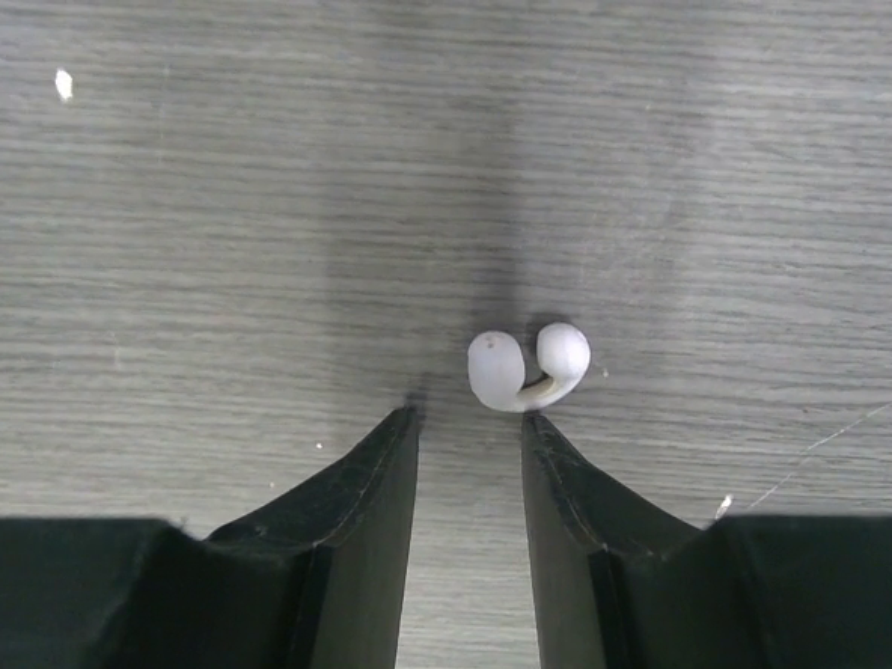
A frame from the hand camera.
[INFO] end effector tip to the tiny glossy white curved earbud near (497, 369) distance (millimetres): 21
